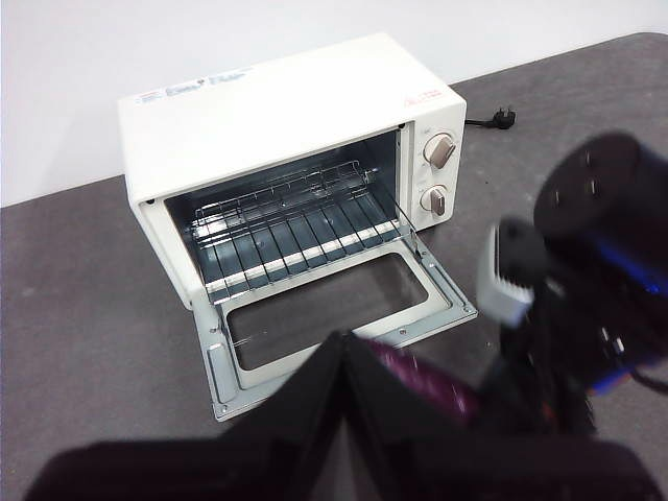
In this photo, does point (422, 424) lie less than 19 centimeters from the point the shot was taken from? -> Yes
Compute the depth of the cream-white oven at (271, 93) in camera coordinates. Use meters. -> Around 0.550 meters
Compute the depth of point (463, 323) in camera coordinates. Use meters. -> Around 0.560 meters
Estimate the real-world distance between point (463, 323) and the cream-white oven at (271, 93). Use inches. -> Around 13.8 inches
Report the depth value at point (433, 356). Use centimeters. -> Around 53.4 centimeters
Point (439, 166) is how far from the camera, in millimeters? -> Around 543 millimeters
